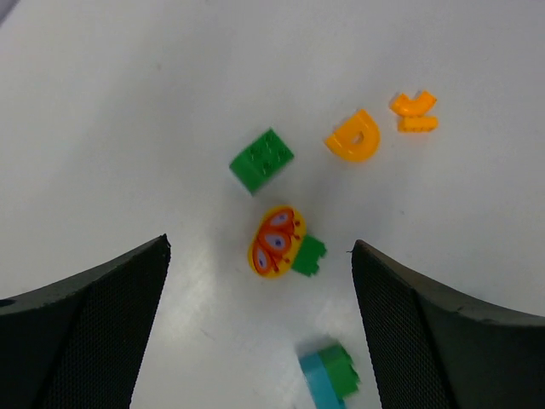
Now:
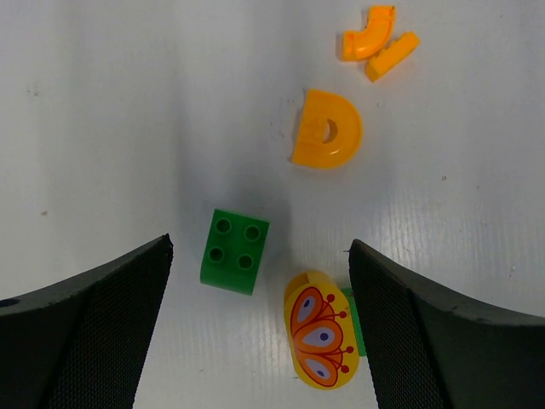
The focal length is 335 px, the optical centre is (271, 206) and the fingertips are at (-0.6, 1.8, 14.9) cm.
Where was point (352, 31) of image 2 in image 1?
[406, 96]
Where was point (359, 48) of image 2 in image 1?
[404, 108]
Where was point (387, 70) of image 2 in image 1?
[410, 130]
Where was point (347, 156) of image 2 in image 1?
[358, 159]
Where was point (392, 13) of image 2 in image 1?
[433, 102]
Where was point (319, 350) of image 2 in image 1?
[270, 249]
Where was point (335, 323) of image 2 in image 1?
[290, 239]
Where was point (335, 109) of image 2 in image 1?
[368, 128]
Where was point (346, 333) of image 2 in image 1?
[291, 250]
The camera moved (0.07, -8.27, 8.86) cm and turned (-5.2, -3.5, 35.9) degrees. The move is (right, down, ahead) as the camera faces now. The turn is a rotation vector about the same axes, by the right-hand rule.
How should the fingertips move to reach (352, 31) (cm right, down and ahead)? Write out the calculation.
Match in image 1: (406, 96)
Lens distortion: small
Corrected for the turn = (406, 96) rotated by (5.2, 3.5, -35.9) degrees = (329, -9)
Shift in y = -9 - 31 = -40 px
Pixels from centre = -9 - 206 = -215 px
Depth = (focal length * move down - pixels from centre * move ahead) / shift = (335 * (-8.27) - (-215) * 8.86) / (-40) = (-2770.45 - (-1904.9)) / (-40) = -865.55 / (-40) = 21.6 cm
Right of the camera: about 5.4 cm
Down from the camera: about -11.4 cm
From the fingertips = (right, down, depth) - fingertips = (5.4, -11.4, 21.6) - (-0.6, 1.8, 14.9) = (6.0, -13.2, 6.7) cm
Between the fingers? no
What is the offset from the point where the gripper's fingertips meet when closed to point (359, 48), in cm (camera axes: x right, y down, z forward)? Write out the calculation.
Match in image 1: (404, 108)
Lens distortion: small
Corrected for the turn = (404, 108) rotated by (5.2, 3.5, -35.9) degrees = (335, 3)
Shift in y = 3 - 48 = -45 px
Pixels from centre = 3 - 206 = -203 px
Depth = (focal length * move down - pixels from centre * move ahead) / shift = (335 * (-8.27) - (-203) * 8.86) / (-45) = (-2770.45 - (-1798.58)) / (-45) = -971.87 / (-45) = 21.6 cm
Right of the camera: about 5.8 cm
Down from the camera: about -10.3 cm
From the fingertips = (right, down, depth) - fingertips = (5.8, -10.3, 21.6) - (-0.6, 1.8, 14.9) = (6.4, -12.1, 6.7) cm
Between the fingers? no
